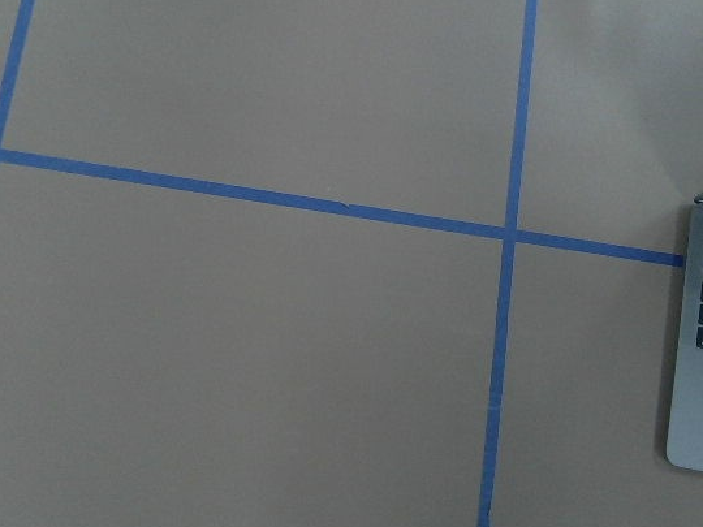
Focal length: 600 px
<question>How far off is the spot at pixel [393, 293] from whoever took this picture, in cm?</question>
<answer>47.1 cm.</answer>
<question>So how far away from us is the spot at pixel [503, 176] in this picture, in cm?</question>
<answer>49.3 cm.</answer>
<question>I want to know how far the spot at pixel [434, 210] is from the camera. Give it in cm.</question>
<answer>48.3 cm.</answer>
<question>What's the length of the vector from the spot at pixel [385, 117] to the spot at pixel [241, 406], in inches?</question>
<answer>10.0 in.</answer>
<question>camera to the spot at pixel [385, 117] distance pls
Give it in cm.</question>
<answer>48.9 cm.</answer>
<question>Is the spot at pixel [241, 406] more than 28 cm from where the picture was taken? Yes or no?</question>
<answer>Yes.</answer>
